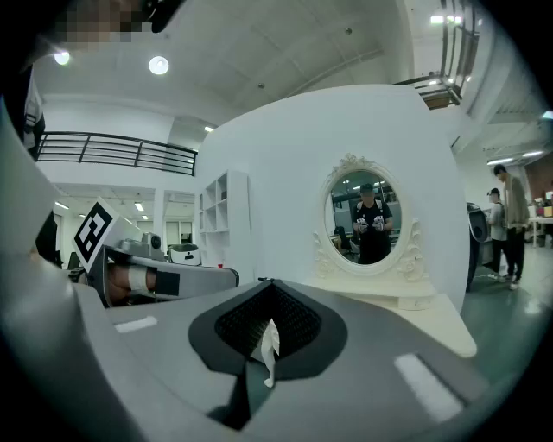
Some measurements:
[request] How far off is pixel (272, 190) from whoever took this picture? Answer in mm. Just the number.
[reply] 1178
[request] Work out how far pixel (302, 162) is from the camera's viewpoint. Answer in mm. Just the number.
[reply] 947
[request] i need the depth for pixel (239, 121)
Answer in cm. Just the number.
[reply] 164.8
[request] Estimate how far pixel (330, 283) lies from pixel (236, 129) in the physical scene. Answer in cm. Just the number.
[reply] 215.9
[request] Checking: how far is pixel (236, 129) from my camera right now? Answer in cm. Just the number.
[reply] 168.4
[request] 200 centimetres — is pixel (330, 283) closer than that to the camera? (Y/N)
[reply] Y.
